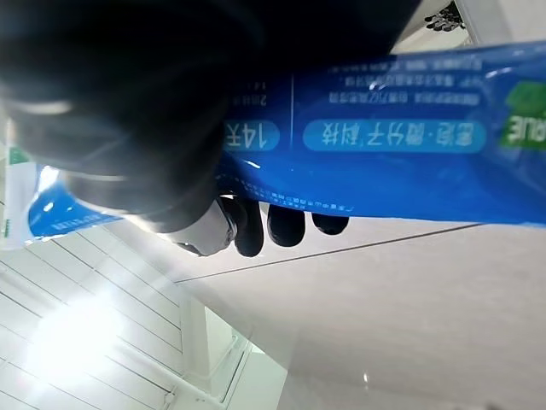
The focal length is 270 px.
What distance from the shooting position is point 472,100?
7.3cm

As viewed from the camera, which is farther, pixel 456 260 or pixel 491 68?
pixel 456 260

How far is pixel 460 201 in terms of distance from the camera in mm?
82

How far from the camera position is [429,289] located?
0.80 metres

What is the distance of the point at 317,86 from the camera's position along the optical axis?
0.08 metres

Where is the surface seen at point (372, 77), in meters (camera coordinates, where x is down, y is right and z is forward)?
(-0.040, 0.031, 0.076)

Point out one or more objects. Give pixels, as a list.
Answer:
- tube [384, 145]

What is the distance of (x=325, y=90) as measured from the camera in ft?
0.26

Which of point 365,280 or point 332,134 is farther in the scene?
point 365,280

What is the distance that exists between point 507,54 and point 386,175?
42 mm

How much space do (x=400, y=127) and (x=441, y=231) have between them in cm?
69.0

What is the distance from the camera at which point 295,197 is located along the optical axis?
0.326ft

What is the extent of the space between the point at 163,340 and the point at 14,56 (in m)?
1.68

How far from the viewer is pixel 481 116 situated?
7.3cm

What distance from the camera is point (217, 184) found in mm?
97

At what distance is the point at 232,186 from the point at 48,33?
6.7 cm

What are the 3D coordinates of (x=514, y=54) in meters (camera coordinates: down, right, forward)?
(-0.043, 0.067, 0.070)

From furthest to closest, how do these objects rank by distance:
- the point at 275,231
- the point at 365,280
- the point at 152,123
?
the point at 365,280 → the point at 275,231 → the point at 152,123
